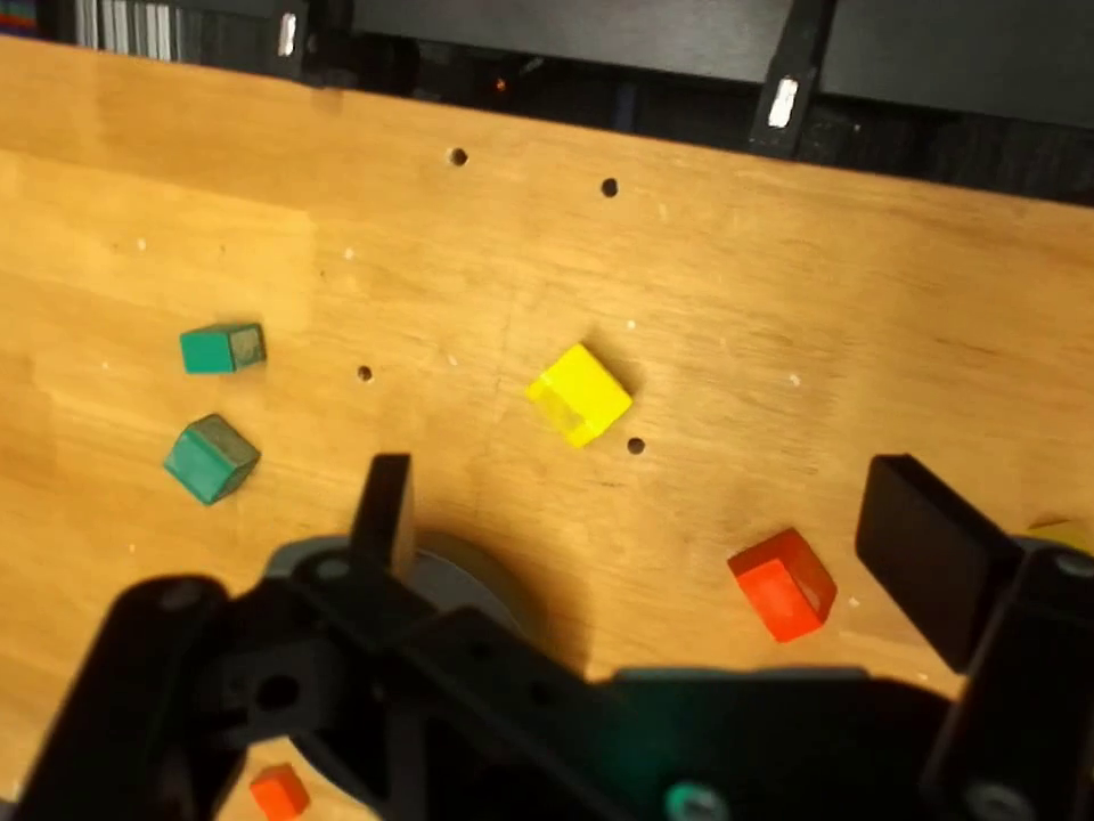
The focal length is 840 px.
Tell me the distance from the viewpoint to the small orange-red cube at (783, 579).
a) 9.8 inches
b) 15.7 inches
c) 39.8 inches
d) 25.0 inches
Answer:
b
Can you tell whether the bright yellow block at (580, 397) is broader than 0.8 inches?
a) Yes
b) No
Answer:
a
